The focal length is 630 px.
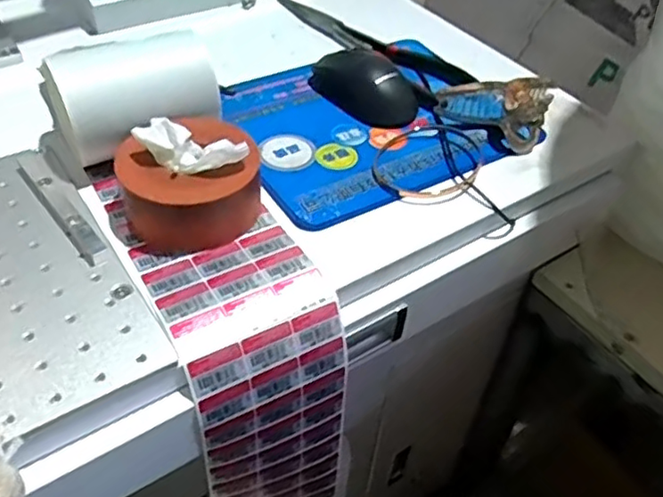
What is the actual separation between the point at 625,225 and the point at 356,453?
1.225ft

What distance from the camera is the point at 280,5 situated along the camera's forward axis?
705mm

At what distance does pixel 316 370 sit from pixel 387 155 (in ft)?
0.64

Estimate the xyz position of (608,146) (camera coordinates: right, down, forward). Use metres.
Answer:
(0.255, -0.094, 0.581)

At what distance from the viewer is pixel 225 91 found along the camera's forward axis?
0.58 meters

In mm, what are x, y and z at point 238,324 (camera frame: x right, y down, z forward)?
(-58, 48, 393)

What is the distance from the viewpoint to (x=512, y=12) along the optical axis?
1.09 meters

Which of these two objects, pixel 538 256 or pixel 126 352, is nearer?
pixel 126 352

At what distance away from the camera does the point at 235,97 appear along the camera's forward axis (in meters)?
0.58

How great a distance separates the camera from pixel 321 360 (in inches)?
16.81

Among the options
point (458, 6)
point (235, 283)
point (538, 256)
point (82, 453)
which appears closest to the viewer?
point (82, 453)

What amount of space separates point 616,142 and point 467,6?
740 mm

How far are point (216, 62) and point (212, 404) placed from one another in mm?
411

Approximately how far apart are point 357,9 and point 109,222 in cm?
46.0

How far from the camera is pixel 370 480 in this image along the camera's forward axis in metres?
0.73

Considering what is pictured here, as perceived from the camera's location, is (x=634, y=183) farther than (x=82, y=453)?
Yes

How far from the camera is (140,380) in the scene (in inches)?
14.32

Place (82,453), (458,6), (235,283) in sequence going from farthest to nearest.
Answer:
(458,6)
(235,283)
(82,453)

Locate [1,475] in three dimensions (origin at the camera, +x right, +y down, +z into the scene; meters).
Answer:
(-0.157, 0.108, 0.299)

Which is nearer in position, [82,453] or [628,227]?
[82,453]

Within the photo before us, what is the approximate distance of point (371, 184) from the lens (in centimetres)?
49.4

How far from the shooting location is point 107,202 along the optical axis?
18.42 inches

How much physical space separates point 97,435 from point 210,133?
22.2 cm
